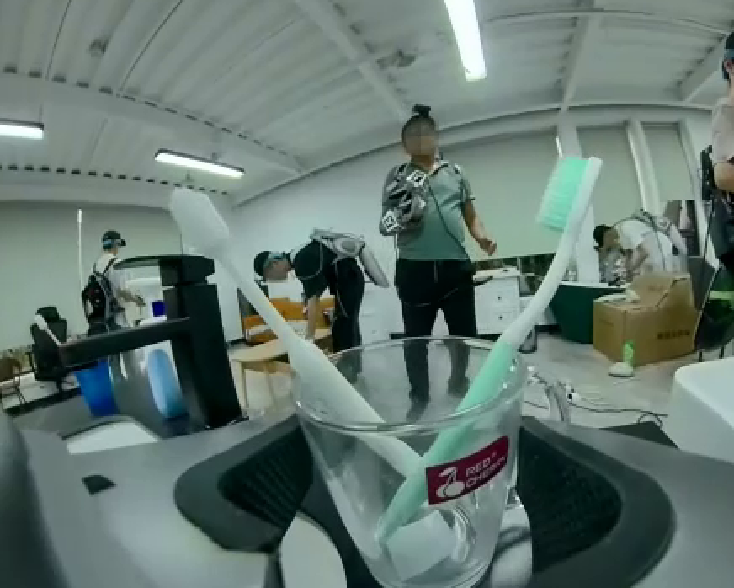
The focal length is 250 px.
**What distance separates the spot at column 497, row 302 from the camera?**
approx. 8.0 feet

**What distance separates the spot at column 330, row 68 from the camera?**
approx. 6.4 feet

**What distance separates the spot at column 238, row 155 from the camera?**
approx. 11.0 feet

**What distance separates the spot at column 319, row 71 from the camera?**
approx. 6.5 feet

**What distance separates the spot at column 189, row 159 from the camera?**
approx. 8.1 feet

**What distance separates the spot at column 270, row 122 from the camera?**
approx. 8.8 feet

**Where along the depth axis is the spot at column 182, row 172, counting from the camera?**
approx. 11.2 feet

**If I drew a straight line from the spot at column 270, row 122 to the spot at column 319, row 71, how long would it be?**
approx. 3.3 feet

